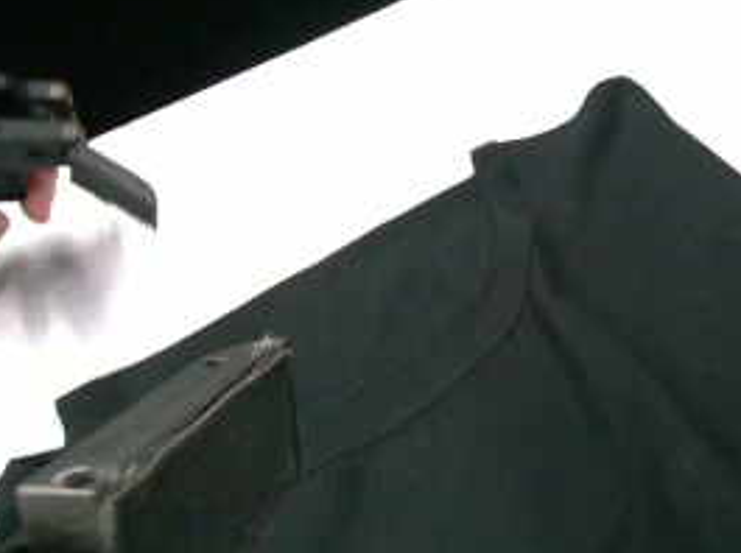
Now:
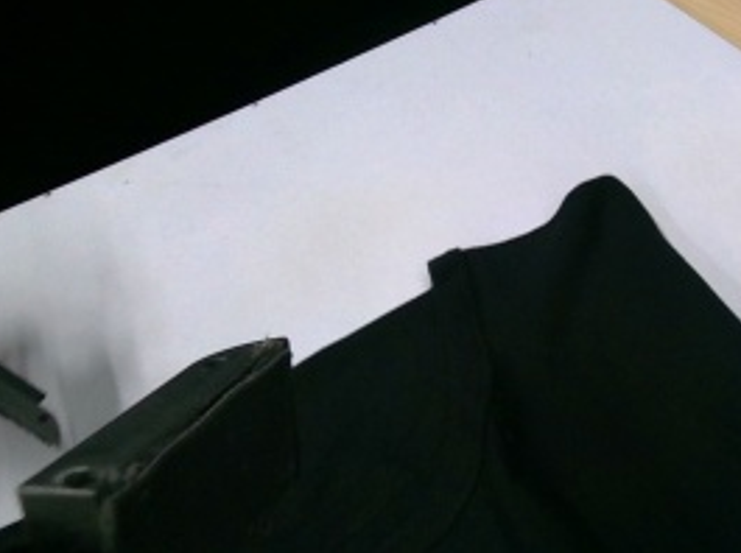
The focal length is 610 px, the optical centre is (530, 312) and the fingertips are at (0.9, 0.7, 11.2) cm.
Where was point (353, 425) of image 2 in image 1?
[414, 275]
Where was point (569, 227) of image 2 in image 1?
[592, 120]
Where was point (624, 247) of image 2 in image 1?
[642, 131]
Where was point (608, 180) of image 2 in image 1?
[623, 80]
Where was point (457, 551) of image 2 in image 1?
[510, 356]
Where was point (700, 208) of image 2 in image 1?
[718, 101]
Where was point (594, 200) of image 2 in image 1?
[613, 98]
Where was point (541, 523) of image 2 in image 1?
[582, 330]
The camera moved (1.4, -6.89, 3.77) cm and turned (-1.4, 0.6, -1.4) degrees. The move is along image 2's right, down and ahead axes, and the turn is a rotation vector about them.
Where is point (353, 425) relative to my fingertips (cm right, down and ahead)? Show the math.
Same point in image 1: (414, 275)
Lens distortion: small
Without the rotation = (414, 275) rotated by (1.4, -0.6, 1.4) degrees = (408, 257)
Disparity in y = 257 − 425 = -168 px
Pixels from centre = 257 − 312 = -55 px
Depth = (focal length × move down − pixels from centre × move ahead) ÷ disparity = (610 × (-6.89) − (-55) × 3.77) ÷ (-168) = (-4202.9 − (-207.35)) ÷ (-168) = -3995.55 ÷ (-168) = 23.8 cm
Right of the camera = (x − centre x) × depth ÷ focal length = (353 − 530) × 23.8 ÷ 610 = -6.9 cm
Down from the camera = (y − centre y) × depth ÷ focal length = (425 − 312) × 23.8 ÷ 610 = 4.4 cm
Offset = (right, down, depth) − fingertips = (-6.9, 4.4, 23.8) − (0.9, 0.7, 11.2) = (-7.8, 3.7, 12.6) cm
Would the fingertips close on that exact spot? no
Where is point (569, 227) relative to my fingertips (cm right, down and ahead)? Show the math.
Same point in image 1: (592, 120)
Lens distortion: small
Without the rotation = (592, 120) rotated by (1.4, -0.6, 1.4) degrees = (591, 105)
Disparity in y = 105 − 227 = -122 px
Pixels from centre = 105 − 312 = -207 px
Depth = (focal length × move down − pixels from centre × move ahead) ÷ disparity = (610 × (-6.89) − (-207) × 3.77) ÷ (-122) = (-4202.9 − (-780.39)) ÷ (-122) = -3422.51 ÷ (-122) = 28.1 cm
Right of the camera = (x − centre x) × depth ÷ focal length = (569 − 530) × 28.1 ÷ 610 = 1.8 cm
Down from the camera = (y − centre y) × depth ÷ focal length = (227 − 312) × 28.1 ÷ 610 = -3.9 cm
Offset = (right, down, depth) − fingertips = (1.8, -3.9, 28.1) − (0.9, 0.7, 11.2) = (0.9, -4.6, 16.9) cm
Would the fingertips close on that exact spot? no
